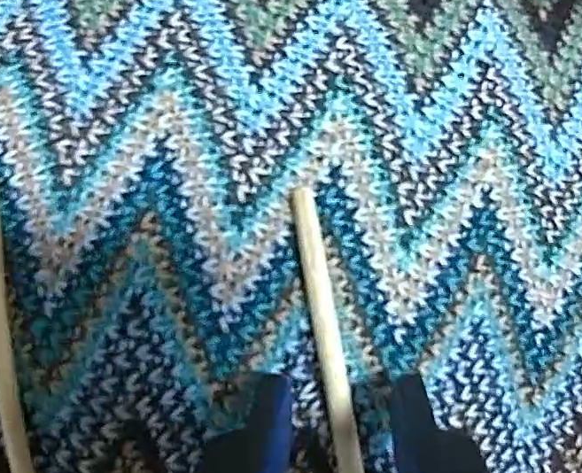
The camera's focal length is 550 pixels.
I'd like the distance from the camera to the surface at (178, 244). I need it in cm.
About 12.9 cm.

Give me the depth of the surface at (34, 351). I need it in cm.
About 12.1 cm.

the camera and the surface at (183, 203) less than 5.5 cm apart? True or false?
False.

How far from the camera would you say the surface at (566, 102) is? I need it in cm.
About 14.9 cm.

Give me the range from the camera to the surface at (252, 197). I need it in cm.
About 13.3 cm.

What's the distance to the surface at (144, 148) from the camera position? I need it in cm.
About 13.0 cm.

